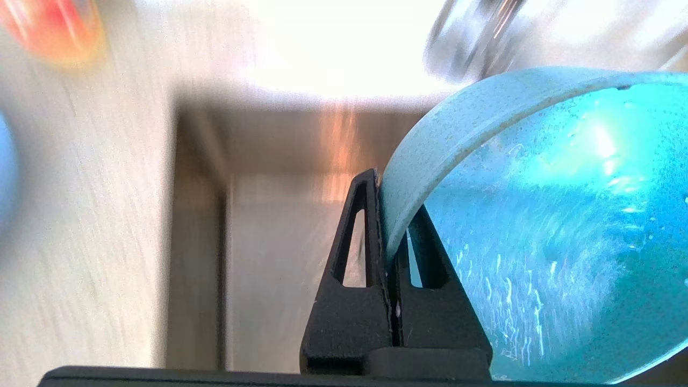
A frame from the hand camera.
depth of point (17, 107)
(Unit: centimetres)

24.9 cm.

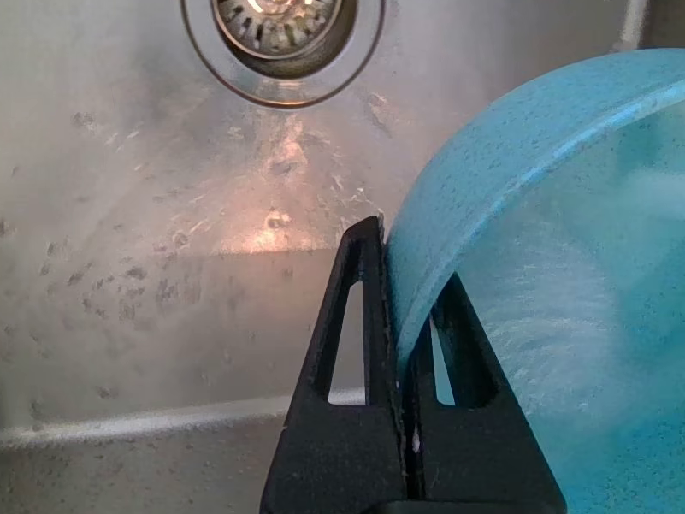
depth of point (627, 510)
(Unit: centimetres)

16.9 cm.

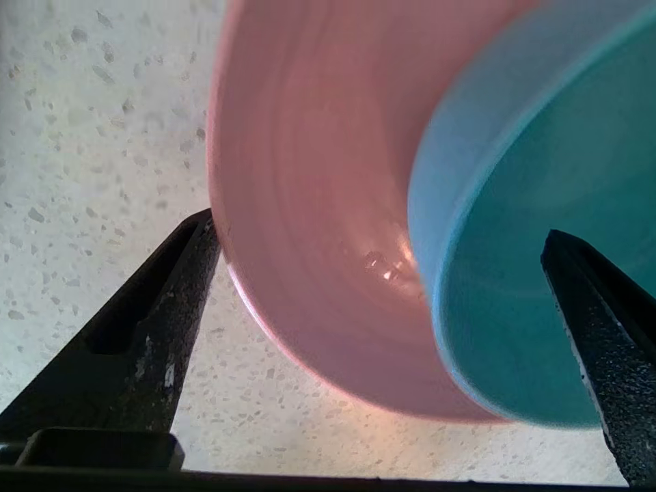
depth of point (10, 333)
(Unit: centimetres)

16.7 cm.

